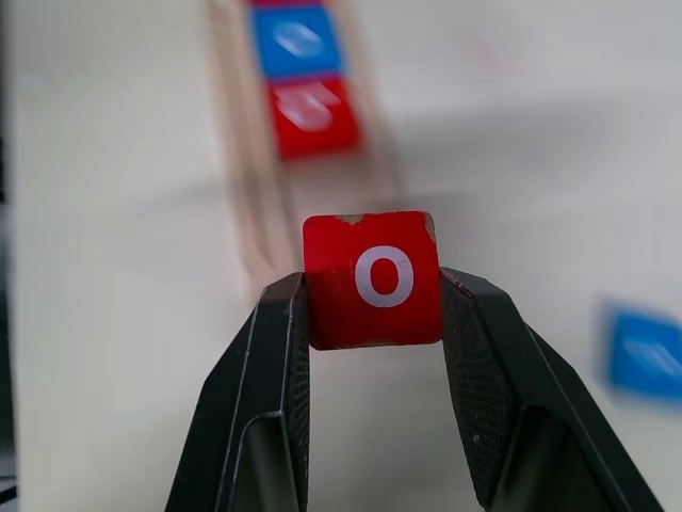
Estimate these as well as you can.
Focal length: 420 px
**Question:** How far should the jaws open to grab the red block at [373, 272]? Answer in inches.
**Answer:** 1.2 in.

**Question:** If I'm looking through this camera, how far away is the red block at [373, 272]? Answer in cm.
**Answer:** 9.6 cm.

